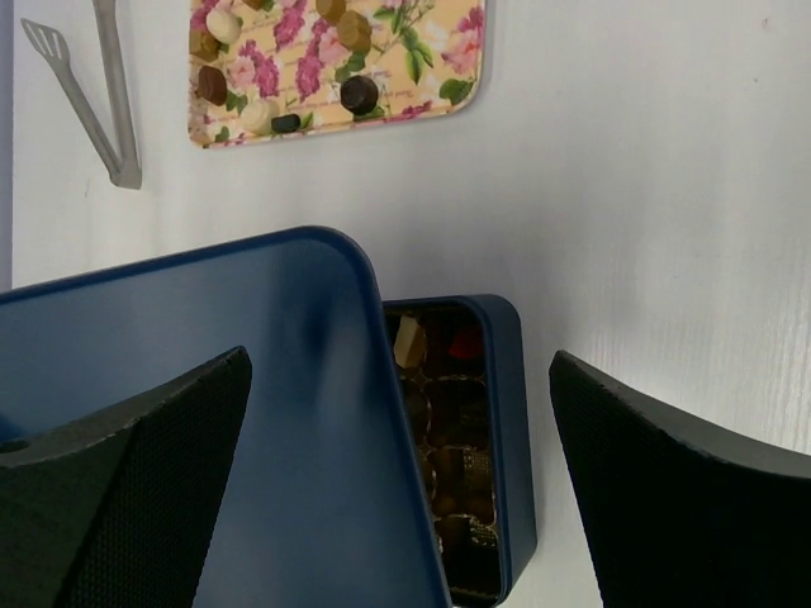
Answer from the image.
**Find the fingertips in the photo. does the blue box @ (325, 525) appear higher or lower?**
lower

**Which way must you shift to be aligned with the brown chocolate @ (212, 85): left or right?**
left

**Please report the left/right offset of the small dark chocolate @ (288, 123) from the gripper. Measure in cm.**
left by 9.6 centimeters

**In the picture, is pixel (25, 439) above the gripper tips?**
no

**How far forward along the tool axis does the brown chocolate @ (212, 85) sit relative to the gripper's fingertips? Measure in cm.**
approx. 35.3 centimeters

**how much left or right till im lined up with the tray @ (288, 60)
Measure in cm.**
left by 9.9 centimeters

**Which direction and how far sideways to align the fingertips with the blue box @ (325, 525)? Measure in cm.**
left by 2.7 centimeters

